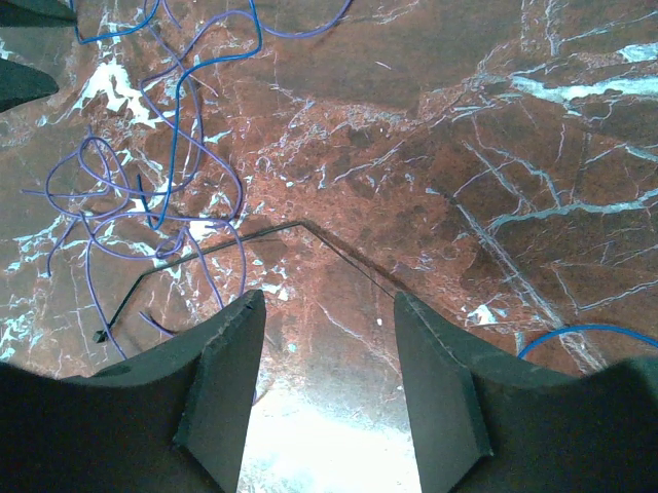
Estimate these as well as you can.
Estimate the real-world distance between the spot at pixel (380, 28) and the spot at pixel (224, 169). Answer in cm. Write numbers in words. Twelve centimetres
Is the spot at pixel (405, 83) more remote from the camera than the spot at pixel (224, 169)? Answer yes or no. No
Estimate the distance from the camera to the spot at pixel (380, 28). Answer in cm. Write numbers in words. Twenty-two centimetres
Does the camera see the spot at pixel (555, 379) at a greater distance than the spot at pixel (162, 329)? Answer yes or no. No
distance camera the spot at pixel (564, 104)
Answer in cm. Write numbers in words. Nineteen centimetres
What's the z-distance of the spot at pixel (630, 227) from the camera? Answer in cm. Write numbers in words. Eighteen centimetres
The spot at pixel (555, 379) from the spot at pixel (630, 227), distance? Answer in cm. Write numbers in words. Fifteen centimetres
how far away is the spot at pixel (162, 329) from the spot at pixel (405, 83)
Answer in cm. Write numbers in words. Twenty-one centimetres
